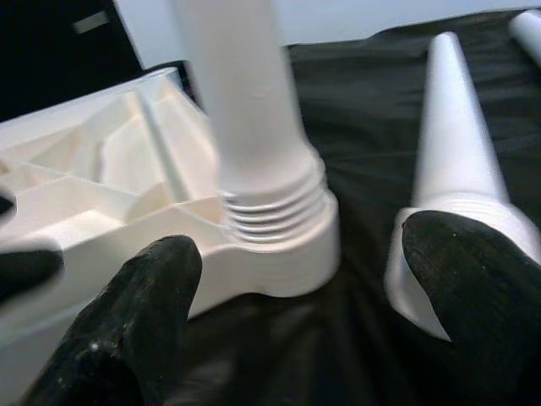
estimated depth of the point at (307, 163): 14.9 cm.
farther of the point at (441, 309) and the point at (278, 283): The point at (278, 283).
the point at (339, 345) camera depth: 14.3 cm.
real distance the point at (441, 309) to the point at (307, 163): 8.3 cm.
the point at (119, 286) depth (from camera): 6.9 cm.
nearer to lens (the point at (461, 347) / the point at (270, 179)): The point at (461, 347).
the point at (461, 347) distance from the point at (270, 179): 8.8 cm.
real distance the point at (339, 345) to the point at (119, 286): 10.5 cm.
